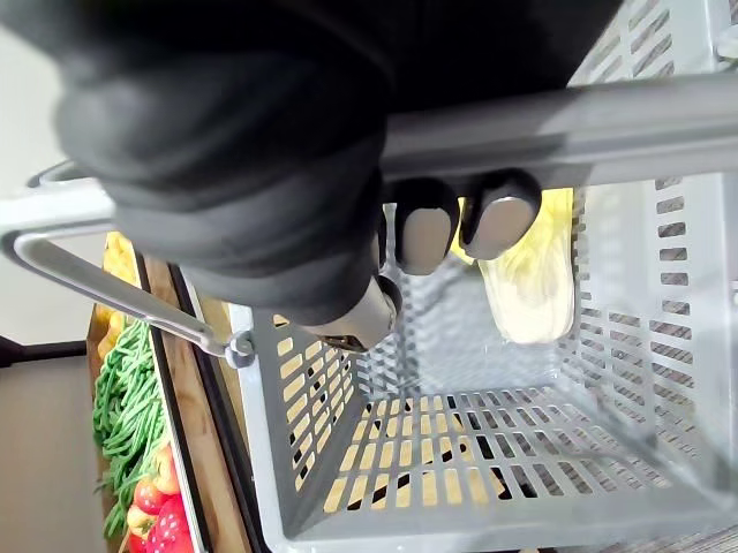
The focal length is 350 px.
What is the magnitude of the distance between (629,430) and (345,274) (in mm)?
271

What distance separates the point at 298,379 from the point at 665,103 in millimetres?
252

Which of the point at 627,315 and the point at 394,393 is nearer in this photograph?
the point at 627,315

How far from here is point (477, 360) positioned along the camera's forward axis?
13.80 inches

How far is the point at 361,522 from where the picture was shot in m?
0.213

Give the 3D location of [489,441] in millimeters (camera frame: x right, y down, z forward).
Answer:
(98, 115, 264)

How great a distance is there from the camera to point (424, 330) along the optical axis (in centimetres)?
36.0

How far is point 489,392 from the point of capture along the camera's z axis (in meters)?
0.339

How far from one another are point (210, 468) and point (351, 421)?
1.309 ft

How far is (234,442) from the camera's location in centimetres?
62.5

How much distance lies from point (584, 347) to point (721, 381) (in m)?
0.136

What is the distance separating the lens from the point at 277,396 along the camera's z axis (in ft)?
0.736

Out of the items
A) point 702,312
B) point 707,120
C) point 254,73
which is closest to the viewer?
point 254,73

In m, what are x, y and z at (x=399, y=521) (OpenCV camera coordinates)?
(0.024, 0.138, 0.208)

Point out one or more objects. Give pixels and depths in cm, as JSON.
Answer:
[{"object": "handle", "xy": [578, 122], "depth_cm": 7.6}]

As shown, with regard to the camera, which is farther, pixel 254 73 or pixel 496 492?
pixel 496 492

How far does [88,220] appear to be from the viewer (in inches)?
4.03

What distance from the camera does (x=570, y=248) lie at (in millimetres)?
299
